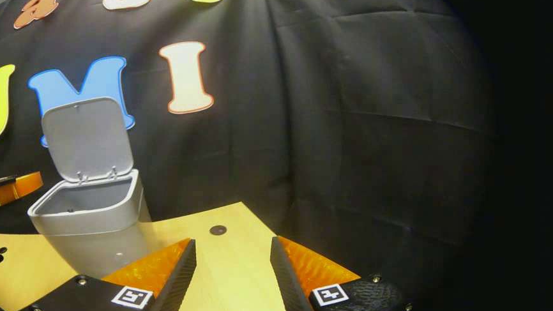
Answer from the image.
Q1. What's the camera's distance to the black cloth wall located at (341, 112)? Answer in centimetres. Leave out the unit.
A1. 68.2

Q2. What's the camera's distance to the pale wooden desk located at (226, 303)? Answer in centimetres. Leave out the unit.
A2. 32.5

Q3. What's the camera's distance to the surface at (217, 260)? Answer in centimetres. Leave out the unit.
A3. 46.9

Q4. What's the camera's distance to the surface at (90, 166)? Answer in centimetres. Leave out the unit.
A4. 30.8

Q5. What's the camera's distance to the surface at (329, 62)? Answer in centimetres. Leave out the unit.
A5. 64.5

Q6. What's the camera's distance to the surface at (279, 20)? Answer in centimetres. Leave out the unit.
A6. 69.1

